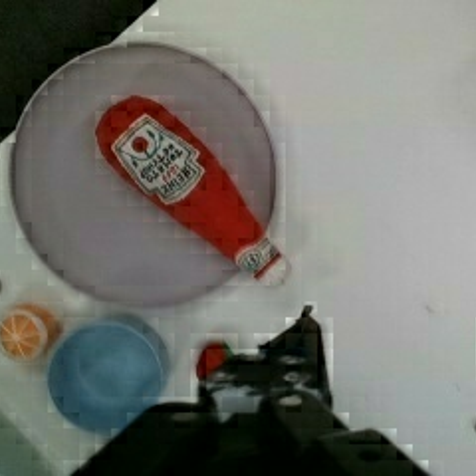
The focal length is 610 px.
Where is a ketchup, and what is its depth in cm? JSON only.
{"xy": [185, 183], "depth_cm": 53.7}
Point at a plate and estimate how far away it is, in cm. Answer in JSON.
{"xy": [74, 217], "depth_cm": 56.9}
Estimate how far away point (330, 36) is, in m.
0.577
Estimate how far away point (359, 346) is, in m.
0.581
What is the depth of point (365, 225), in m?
0.582
